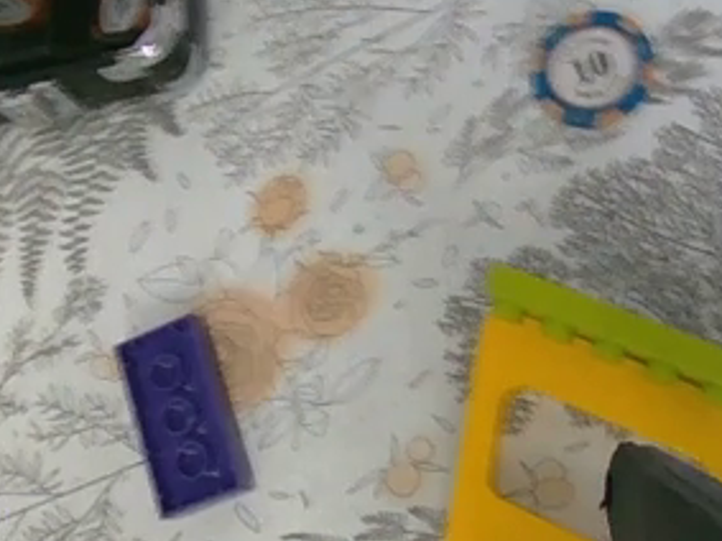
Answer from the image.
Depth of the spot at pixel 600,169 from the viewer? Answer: Close to 0.362 meters.
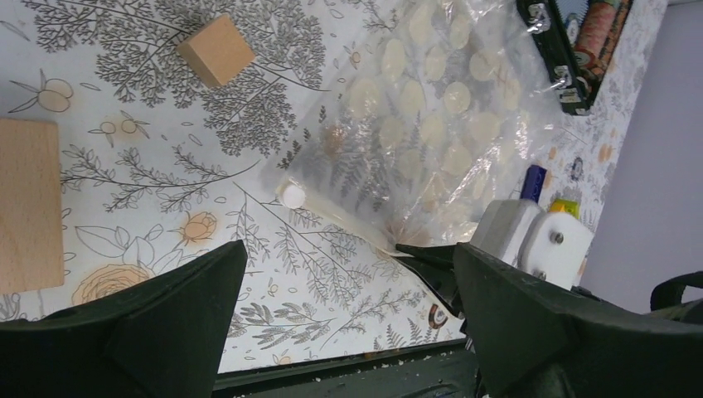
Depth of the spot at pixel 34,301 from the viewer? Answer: Close to 0.171 meters.
